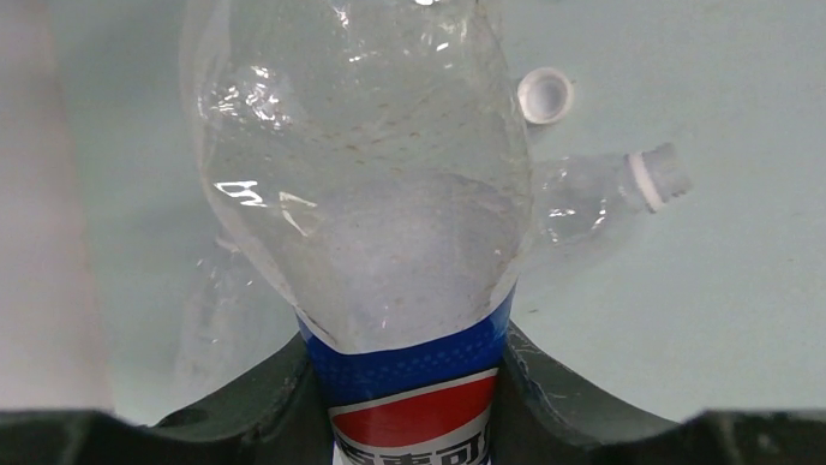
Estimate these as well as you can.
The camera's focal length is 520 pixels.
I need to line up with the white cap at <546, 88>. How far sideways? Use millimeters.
Right 75mm

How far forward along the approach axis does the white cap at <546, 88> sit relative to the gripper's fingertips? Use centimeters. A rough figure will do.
19cm

